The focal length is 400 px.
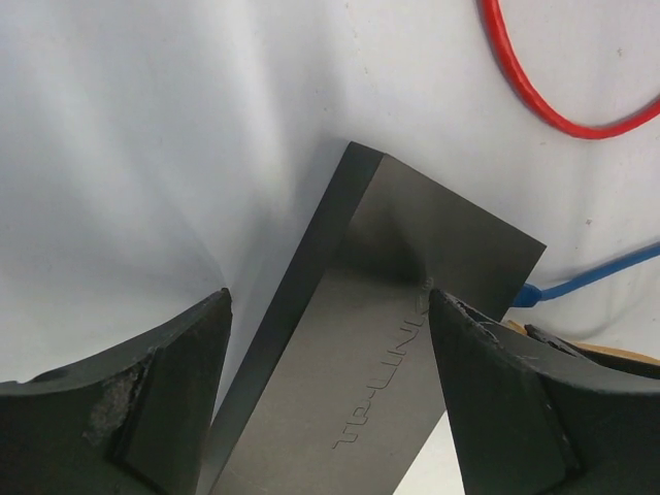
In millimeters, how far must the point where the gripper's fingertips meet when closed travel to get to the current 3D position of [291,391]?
38

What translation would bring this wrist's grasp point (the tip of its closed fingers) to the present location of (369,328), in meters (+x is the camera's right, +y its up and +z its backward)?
(0.016, -0.012, -0.005)

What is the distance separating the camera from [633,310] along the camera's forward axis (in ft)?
0.933

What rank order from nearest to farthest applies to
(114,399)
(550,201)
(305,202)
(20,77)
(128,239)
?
(114,399), (20,77), (128,239), (305,202), (550,201)

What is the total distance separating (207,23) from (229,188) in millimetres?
49

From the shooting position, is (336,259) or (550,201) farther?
(550,201)

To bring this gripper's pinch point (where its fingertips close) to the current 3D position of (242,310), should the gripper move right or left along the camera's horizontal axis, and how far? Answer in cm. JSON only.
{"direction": "left", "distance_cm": 3.3}

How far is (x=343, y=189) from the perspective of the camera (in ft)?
0.464

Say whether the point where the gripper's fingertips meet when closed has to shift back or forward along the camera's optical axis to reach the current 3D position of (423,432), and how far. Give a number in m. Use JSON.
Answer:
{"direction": "forward", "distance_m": 0.047}

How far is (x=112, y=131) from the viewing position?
0.380 ft

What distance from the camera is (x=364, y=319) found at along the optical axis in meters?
0.152

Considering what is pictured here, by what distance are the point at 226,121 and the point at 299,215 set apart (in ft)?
0.138

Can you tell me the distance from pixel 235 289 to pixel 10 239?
0.070m

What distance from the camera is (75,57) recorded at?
0.348 ft

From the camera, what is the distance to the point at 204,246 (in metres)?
0.140

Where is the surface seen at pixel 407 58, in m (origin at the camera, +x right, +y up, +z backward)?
(0.027, 0.069, -0.144)

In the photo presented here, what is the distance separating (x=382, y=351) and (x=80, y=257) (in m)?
0.112

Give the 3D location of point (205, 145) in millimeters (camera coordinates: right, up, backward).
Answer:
(-41, 33, -128)

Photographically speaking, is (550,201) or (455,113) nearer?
(455,113)

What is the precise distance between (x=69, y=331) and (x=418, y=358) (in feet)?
0.432

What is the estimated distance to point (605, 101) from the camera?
0.634ft

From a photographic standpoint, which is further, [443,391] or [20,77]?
[443,391]

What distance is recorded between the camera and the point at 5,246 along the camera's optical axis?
116mm

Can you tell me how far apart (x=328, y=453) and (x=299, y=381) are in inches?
1.82

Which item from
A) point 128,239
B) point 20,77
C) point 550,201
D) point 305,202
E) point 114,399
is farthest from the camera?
point 550,201

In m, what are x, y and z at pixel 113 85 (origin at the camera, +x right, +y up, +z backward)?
(-0.062, 0.046, -0.112)

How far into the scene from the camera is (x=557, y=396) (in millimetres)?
65
